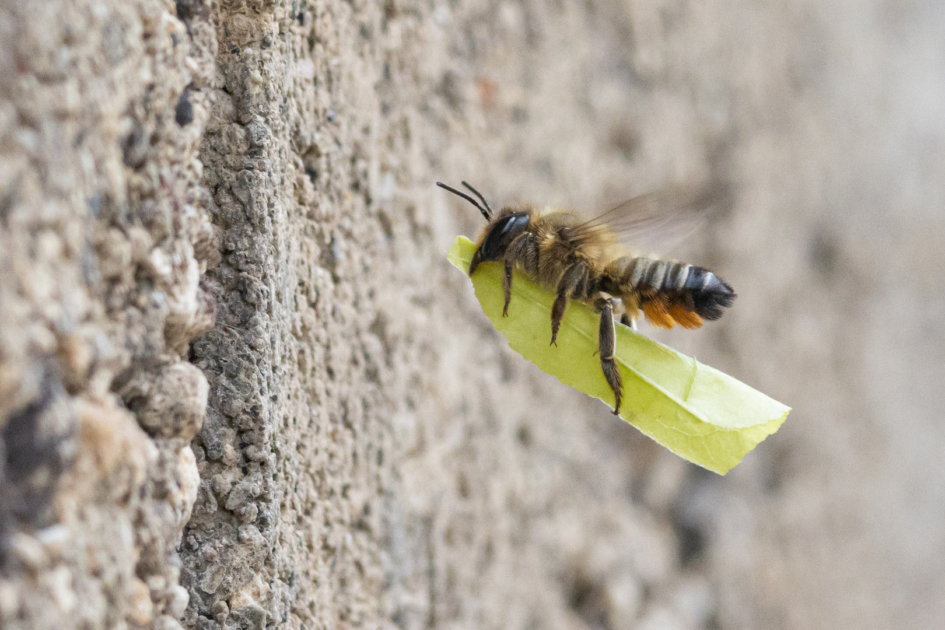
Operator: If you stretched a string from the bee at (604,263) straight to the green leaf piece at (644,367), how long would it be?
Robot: approximately 0.2 inches
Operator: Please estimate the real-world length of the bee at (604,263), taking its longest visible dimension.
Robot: approximately 0.6 inches
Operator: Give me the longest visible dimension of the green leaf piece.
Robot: approximately 0.6 inches
